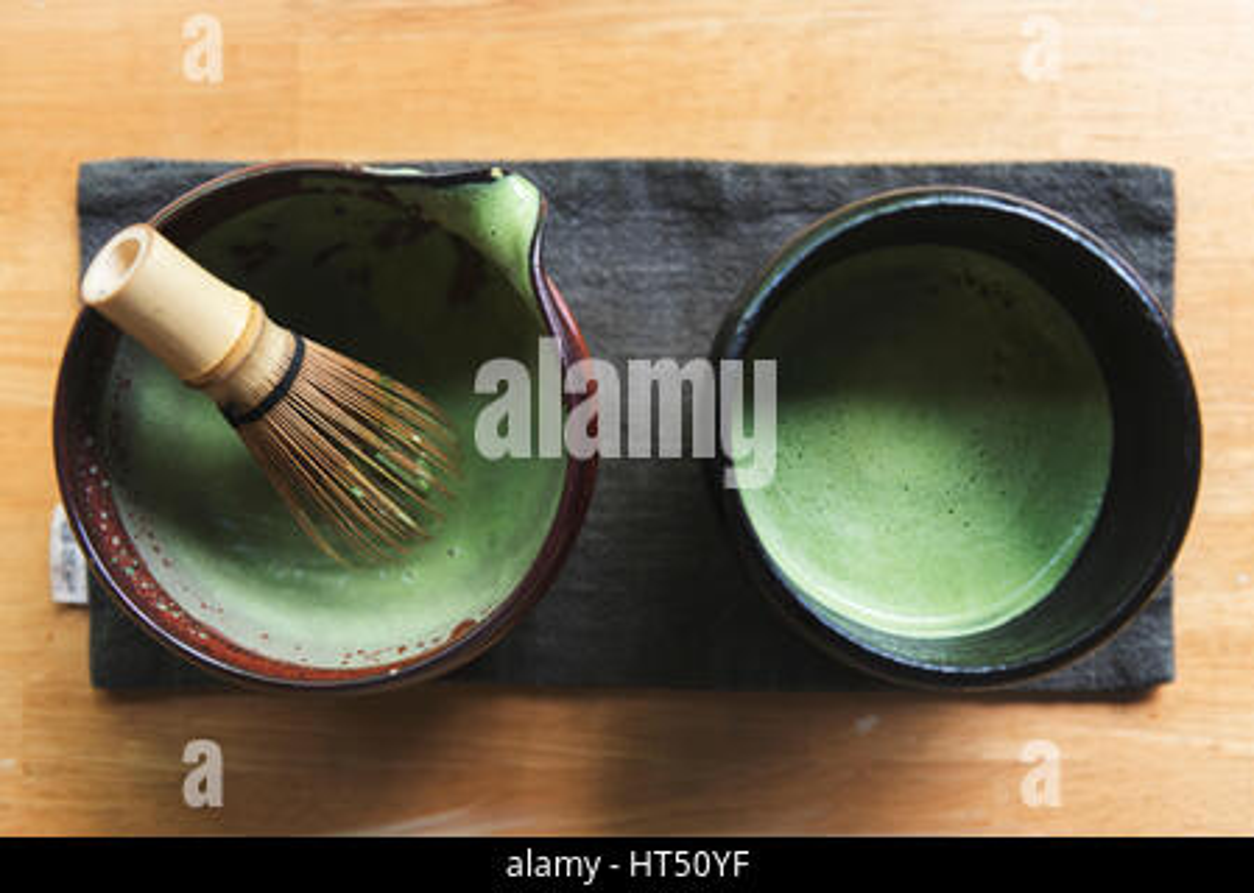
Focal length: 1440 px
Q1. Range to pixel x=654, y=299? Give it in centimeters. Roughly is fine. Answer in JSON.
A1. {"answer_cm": 38}

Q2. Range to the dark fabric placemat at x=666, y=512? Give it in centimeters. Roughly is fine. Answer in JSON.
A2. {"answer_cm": 37}

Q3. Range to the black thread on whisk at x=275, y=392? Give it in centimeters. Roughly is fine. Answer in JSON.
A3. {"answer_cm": 33}

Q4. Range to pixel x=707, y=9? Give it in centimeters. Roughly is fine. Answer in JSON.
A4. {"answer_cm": 38}

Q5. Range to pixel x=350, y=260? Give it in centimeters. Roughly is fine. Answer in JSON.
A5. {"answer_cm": 36}

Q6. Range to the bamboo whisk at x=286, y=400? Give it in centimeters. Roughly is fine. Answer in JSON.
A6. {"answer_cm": 33}

